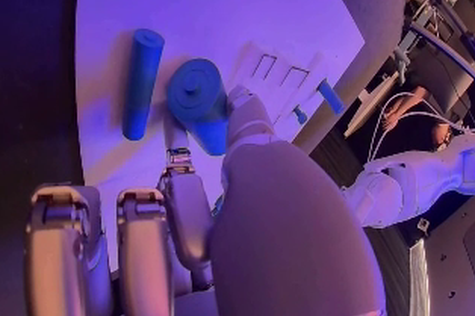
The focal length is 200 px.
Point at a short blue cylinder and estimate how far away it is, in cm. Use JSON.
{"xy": [197, 94], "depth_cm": 11.2}
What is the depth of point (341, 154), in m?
1.958
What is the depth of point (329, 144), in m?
1.970
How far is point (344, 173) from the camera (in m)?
1.940
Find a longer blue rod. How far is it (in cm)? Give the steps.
Position in the image: (138, 83)
Edges: (128, 138), (150, 31)
Size in pixels = sqrt((150 - 128)^2 + (138 - 31)^2) = 109 px
Real size: about 4.9 cm
Depth = focal length * real size / size in pixels = 200 * 4.9 / 109 = 9.0 cm
